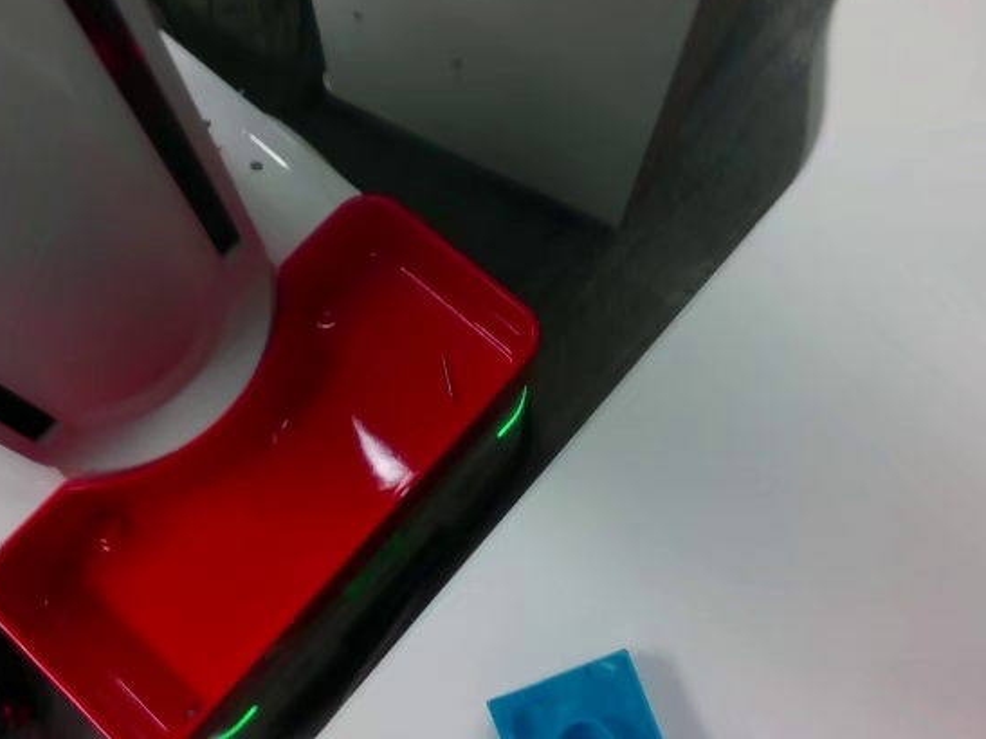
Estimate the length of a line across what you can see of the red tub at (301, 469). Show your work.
Actual size ≈ 35.8 cm
Edge pixels: (56, 682), (469, 264)
Size in pixels = √((469 − 56)² + (682 − 264)²) = 588 px
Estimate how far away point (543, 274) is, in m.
1.030
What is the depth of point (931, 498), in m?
0.243
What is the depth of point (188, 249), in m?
0.594
